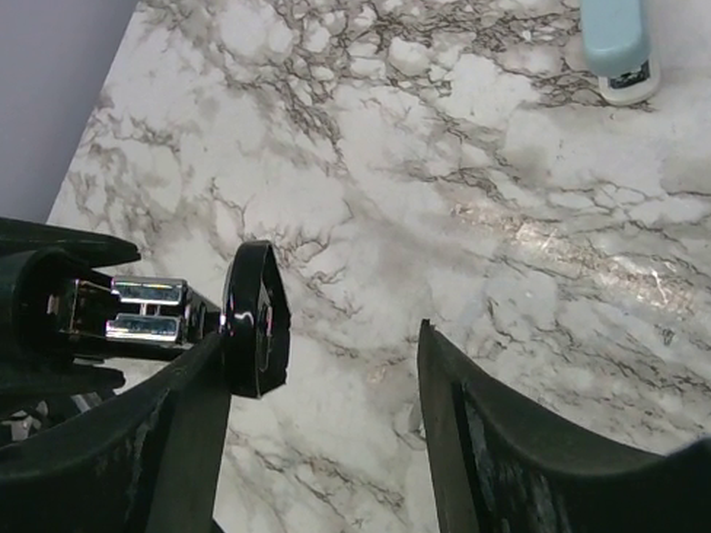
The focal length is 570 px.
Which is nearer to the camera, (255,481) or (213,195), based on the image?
(255,481)

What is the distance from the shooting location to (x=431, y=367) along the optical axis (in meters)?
0.125

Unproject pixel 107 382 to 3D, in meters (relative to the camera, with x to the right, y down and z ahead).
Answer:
(-0.063, 0.029, 0.144)

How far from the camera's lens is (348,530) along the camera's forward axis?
0.359 metres

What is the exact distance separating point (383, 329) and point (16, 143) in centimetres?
50.1

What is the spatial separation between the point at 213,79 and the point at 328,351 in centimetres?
28.4

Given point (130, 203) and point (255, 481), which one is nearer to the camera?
point (255, 481)

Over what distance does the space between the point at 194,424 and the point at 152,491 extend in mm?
23

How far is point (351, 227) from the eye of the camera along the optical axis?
398 millimetres

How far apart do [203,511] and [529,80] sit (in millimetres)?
308

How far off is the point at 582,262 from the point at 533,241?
0.097 feet

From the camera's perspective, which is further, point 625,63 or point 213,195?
point 213,195

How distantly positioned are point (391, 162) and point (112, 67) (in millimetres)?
408

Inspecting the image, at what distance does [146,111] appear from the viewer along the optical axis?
1.884 feet

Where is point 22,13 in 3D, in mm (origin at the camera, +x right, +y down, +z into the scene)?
(-341, -259, 576)

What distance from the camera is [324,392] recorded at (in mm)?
388

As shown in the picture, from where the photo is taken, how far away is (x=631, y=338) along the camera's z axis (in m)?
0.286

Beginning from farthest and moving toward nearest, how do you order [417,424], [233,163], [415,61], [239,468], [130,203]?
1. [130,203]
2. [233,163]
3. [239,468]
4. [415,61]
5. [417,424]

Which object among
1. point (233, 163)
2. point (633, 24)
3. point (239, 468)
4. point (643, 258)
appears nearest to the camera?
point (633, 24)

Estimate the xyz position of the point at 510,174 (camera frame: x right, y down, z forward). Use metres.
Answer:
(0.091, -0.054, 0.338)

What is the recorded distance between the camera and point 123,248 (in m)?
0.152

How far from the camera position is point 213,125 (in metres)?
0.507

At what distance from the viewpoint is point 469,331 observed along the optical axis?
336 millimetres
